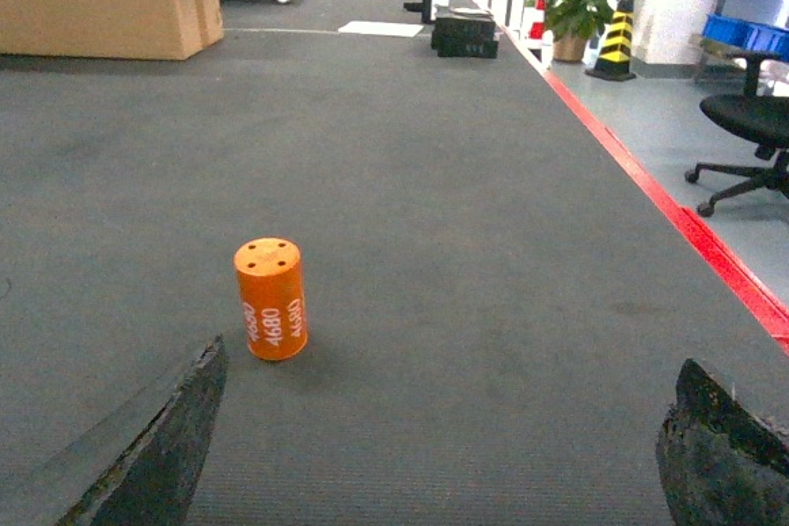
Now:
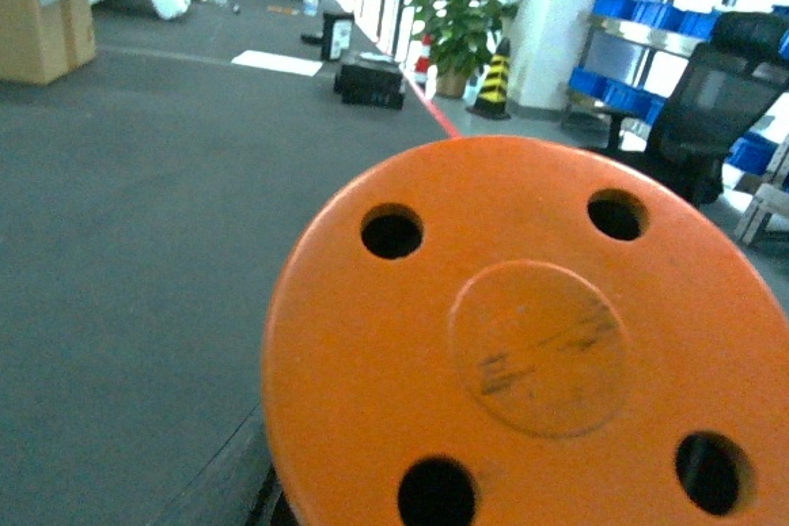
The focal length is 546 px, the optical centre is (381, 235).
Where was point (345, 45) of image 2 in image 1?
[444, 5]
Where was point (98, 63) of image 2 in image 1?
[225, 41]
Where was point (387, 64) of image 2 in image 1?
[483, 15]
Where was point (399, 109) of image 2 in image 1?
[494, 58]
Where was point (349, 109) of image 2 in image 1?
[444, 61]
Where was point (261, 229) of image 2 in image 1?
[354, 152]
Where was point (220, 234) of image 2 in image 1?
[320, 157]
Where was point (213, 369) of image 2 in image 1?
[308, 242]
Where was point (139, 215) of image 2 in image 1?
[255, 145]
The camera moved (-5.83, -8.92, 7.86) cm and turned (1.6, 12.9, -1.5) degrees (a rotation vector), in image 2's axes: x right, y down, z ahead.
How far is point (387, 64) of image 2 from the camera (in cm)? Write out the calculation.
In image 1: (483, 15)
Lens distortion: small
With the camera's turn undone = (483, 15) rotated by (-1.6, -12.9, 1.5) degrees = (364, 37)
Parallax in y = 37 − 64 = -27 px
Pixels from centre = 37 − 235 = -198 px
Depth = (focal length × move down − pixels from centre × move ahead) / parallax = (546 × (-8.92) − (-198) × 7.86) / (-27) = (-4870.32 − (-1556.28)) / (-27) = -3314.04 / (-27) = 122.7 cm
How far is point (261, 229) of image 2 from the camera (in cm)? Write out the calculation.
In image 1: (354, 152)
Lens distortion: small
With the camera's turn undone = (354, 152) rotated by (-1.6, -12.9, 1.5) degrees = (230, 162)
Parallax in y = 162 − 229 = -67 px
Pixels from centre = 162 − 235 = -73 px
Depth = (focal length × move down − pixels from centre × move ahead) / parallax = (546 × (-8.92) − (-73) × 7.86) / (-67) = (-4870.32 − (-573.78)) / (-67) = -4296.54 / (-67) = 64.1 cm
